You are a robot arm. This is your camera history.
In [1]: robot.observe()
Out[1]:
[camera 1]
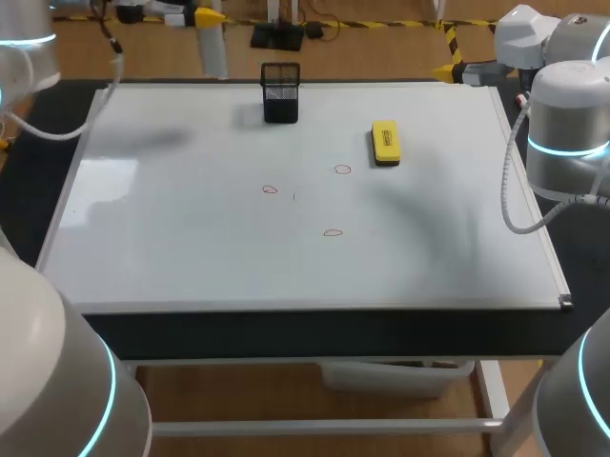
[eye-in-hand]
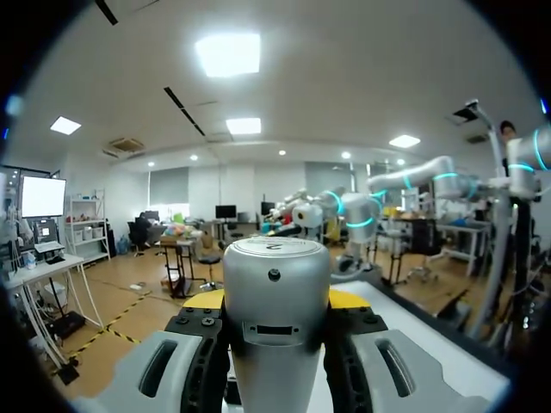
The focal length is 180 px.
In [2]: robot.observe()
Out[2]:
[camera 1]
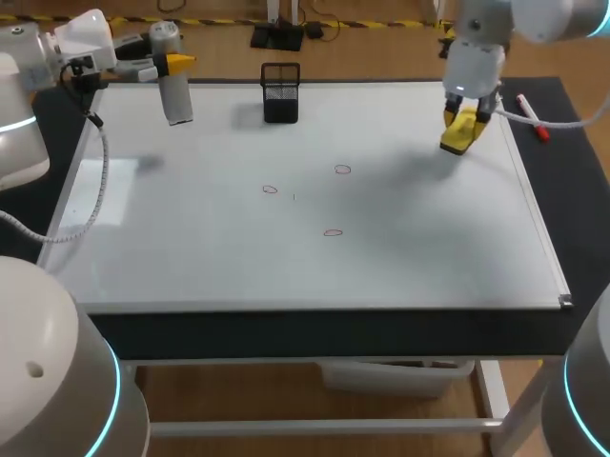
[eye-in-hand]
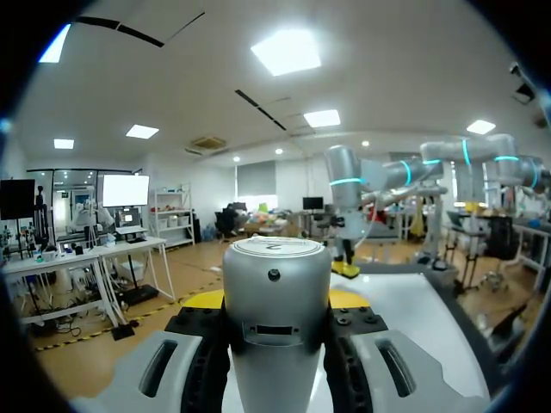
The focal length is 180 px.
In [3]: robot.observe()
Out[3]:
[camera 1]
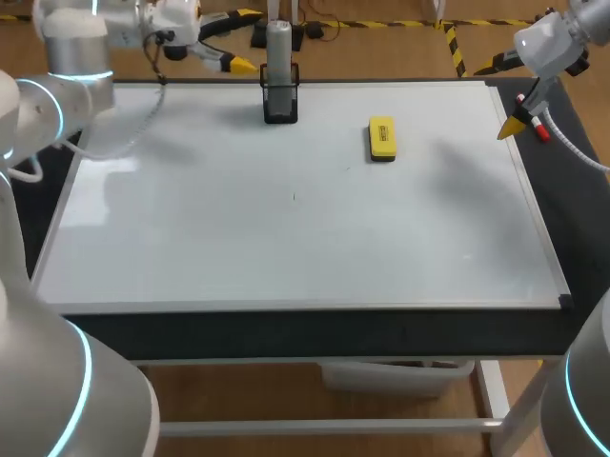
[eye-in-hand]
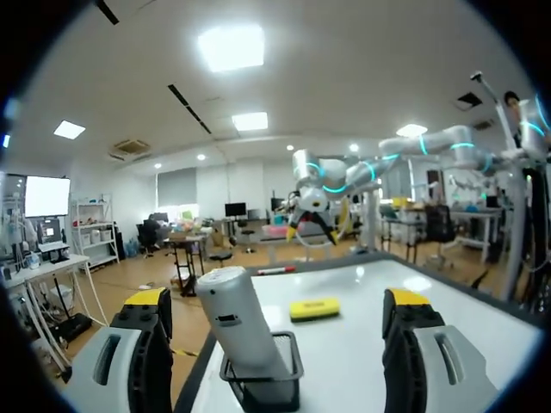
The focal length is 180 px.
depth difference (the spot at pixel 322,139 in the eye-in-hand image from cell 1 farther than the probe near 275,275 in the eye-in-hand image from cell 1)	3.85 metres
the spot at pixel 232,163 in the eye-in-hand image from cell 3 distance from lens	5.10 metres
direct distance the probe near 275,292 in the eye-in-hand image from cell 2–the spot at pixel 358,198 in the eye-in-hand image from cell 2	0.50 metres
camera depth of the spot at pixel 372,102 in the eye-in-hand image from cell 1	2.16 metres
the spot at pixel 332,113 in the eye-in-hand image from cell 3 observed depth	2.88 metres
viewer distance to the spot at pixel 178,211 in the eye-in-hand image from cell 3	4.94 metres
